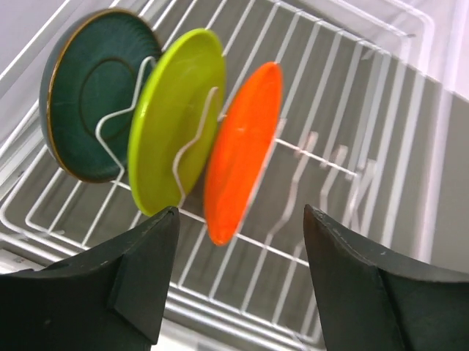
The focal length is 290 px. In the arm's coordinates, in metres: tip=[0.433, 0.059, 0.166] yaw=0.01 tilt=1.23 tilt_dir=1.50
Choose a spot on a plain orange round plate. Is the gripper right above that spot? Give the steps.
Plain orange round plate: at (242, 153)
Spot straight below the gripper: (218, 234)
Error right in the picture ≈ 0.012 m
Error up in the picture ≈ 0.054 m
Picture right, in the arm's axes = (cos(yaw), sin(yaw)) = (cos(0.01), sin(0.01)) = (1.000, 0.010)
Picture up, in the arm's axes = (-sin(yaw), cos(yaw)) = (-0.010, 1.000)
Move = error right × picture right + error up × picture up = 0.012 × (1.000, 0.010) + 0.054 × (-0.010, 1.000) = (0.011, 0.054) m
New position = tip + move = (0.433, 0.059) + (0.011, 0.054) = (0.444, 0.113) m
Distance to move = √(0.011² + 0.054²) = 0.055 m
Lined up (within 0.02 m)? 0.055 ≥ 0.02, so no
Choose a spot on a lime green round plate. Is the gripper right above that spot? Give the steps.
Lime green round plate: at (172, 124)
Spot straight below the gripper: (218, 234)
Error right in the picture ≈ -0.040 m
Error up in the picture ≈ 0.074 m
Picture right, in the arm's axes = (cos(yaw), sin(yaw)) = (cos(0.01), sin(0.01)) = (1.000, 0.010)
Picture up, in the arm's axes = (-sin(yaw), cos(yaw)) = (-0.010, 1.000)
Move = error right × picture right + error up × picture up = -0.040 × (1.000, 0.010) + 0.074 × (-0.010, 1.000) = (-0.041, 0.074) m
New position = tip + move = (0.433, 0.059) + (-0.041, 0.074) = (0.392, 0.133) m
Distance to move = √((-0.041)² + 0.074²) = 0.085 m
Lined up (within 0.02 m)? 0.085 ≥ 0.02, so no
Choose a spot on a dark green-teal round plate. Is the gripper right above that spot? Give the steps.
Dark green-teal round plate: at (91, 102)
Spot straight below the gripper: (218, 234)
Error right in the picture ≈ -0.100 m
Error up in the picture ≈ 0.090 m
Picture right, in the arm's axes = (cos(yaw), sin(yaw)) = (cos(0.01), sin(0.01)) = (1.000, 0.010)
Picture up, in the arm's axes = (-sin(yaw), cos(yaw)) = (-0.010, 1.000)
Move = error right × picture right + error up × picture up = -0.100 × (1.000, 0.010) + 0.090 × (-0.010, 1.000) = (-0.101, 0.089) m
New position = tip + move = (0.433, 0.059) + (-0.101, 0.089) = (0.332, 0.148) m
Distance to move = √((-0.101)² + 0.089²) = 0.135 m
Lined up (within 0.02 m)? 0.135 ≥ 0.02, so no
